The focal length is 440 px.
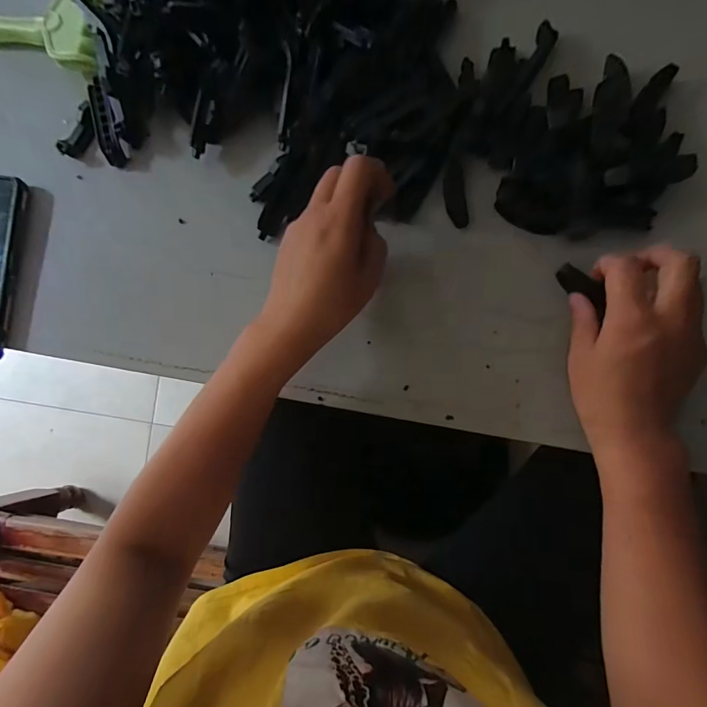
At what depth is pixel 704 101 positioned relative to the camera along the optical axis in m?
0.37

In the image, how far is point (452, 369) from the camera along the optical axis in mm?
358

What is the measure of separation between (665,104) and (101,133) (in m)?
0.45

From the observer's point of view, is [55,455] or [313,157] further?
[55,455]

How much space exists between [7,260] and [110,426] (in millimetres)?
769

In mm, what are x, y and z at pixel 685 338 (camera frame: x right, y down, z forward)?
(205, -6, 291)

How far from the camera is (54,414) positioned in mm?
981

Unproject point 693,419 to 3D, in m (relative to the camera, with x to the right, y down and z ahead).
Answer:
(0.247, 0.051, 0.335)

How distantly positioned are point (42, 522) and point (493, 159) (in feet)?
2.67

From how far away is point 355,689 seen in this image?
0.22m

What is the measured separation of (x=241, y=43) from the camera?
1.222 feet

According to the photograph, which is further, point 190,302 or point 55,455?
point 55,455

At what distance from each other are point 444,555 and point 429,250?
345mm

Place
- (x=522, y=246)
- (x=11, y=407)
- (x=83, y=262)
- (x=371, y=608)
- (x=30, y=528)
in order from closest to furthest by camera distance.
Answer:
1. (x=371, y=608)
2. (x=522, y=246)
3. (x=83, y=262)
4. (x=30, y=528)
5. (x=11, y=407)

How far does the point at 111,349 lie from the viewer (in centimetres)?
38.4

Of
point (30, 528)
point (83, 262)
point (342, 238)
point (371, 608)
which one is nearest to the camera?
point (342, 238)

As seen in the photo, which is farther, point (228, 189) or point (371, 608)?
point (228, 189)

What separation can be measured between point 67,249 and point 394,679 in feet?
1.44

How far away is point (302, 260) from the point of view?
0.29m

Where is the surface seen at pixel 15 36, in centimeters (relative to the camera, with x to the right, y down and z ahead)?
(-33.3, -30.6, 44.5)

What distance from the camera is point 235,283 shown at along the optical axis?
0.38m

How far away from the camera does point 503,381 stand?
1.158ft

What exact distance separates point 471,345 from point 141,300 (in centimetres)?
29.0
